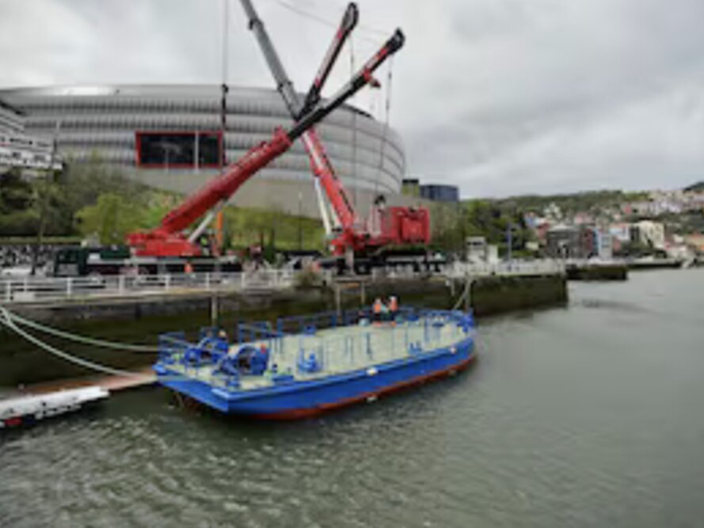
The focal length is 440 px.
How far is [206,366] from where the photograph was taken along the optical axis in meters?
14.3

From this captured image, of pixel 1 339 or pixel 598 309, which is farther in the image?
pixel 598 309

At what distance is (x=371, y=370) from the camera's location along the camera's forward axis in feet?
47.6

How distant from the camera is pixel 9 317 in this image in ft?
51.3

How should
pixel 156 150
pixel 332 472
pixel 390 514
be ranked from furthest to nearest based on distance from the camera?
pixel 156 150
pixel 332 472
pixel 390 514

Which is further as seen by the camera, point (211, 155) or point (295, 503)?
point (211, 155)

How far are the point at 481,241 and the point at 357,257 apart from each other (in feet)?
101

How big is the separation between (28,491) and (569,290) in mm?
68012

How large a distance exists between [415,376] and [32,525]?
11702 mm

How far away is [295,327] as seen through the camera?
2282cm

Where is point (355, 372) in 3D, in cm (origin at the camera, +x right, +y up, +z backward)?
(15, -351, -1421)

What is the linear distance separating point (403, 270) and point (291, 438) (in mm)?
21390

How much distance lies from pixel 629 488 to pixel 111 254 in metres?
23.6

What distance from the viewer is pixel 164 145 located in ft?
237

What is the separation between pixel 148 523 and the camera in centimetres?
865

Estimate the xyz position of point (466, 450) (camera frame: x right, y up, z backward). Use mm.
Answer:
(3158, -5092, -11884)

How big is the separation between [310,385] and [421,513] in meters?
5.27

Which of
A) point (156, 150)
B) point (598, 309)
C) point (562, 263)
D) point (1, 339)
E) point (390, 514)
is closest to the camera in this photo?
point (390, 514)

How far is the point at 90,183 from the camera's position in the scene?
55.5 metres

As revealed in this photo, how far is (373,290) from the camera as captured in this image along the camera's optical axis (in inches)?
1111

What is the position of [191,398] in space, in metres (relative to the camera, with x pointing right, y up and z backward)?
(-5.09, -4.29, -14.29)

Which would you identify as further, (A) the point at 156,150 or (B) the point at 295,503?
(A) the point at 156,150

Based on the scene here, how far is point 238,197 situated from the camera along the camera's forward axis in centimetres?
7507
